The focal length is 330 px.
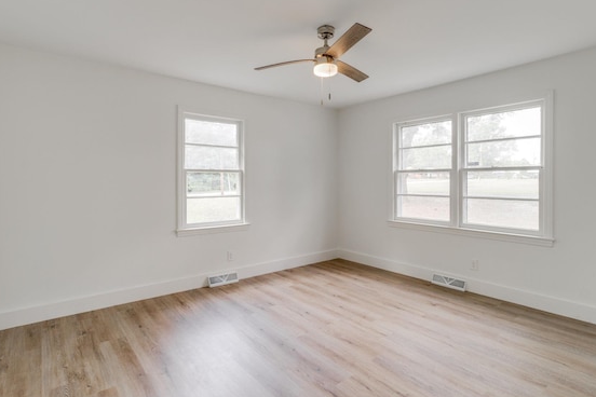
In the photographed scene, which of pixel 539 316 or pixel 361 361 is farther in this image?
pixel 539 316

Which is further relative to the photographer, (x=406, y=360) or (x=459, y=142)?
(x=459, y=142)

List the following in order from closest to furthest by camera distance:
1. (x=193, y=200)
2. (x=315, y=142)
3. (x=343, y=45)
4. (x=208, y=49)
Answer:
(x=343, y=45)
(x=208, y=49)
(x=193, y=200)
(x=315, y=142)

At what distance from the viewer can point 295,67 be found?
11.8ft

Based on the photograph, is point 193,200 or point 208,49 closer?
point 208,49

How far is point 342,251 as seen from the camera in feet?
19.0

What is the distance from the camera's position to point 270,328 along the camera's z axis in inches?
122

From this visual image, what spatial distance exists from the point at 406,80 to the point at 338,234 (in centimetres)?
284

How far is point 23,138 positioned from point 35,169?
0.31 meters

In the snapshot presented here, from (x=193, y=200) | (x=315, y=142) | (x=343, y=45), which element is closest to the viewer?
(x=343, y=45)

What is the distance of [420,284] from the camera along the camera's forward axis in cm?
445

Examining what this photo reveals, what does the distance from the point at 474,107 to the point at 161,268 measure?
14.1 ft

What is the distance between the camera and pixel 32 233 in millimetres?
3044

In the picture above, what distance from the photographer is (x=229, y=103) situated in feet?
14.4

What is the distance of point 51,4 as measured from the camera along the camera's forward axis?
2.23m

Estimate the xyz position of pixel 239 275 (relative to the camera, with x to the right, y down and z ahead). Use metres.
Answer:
(-0.83, 1.07, 4.54)

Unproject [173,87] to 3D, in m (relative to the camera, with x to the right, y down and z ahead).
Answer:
(-1.53, -1.36, 3.86)

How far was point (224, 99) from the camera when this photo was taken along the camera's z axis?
4.32 meters

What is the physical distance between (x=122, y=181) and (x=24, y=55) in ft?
4.83

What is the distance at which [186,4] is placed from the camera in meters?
2.28

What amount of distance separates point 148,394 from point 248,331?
1.05m

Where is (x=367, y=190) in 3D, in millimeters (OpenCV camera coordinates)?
(1119, -137, 5328)

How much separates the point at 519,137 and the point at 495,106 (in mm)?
452
